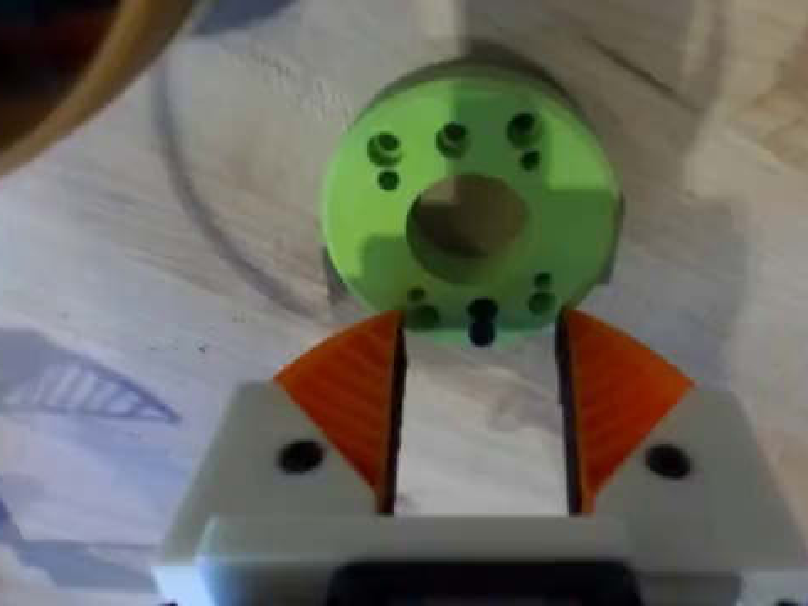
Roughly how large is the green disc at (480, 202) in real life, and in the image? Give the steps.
Real size ≈ 8.6 cm
Edges: (329, 253), (606, 160)
Apparent size = √((606 - 329)² + (253 - 160)²) = 292 px
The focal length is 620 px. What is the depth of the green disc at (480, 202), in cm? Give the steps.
Depth = focal length · real size / apparent size = 620 · 8.6 / 292 = 18.3 cm
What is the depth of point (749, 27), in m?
0.167
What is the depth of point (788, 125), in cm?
18.2
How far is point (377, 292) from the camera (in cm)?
19.8
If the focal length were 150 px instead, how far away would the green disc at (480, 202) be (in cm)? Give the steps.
Depth = focal length · real size / apparent size = 150 · 8.6 / 292 = 4.4 cm
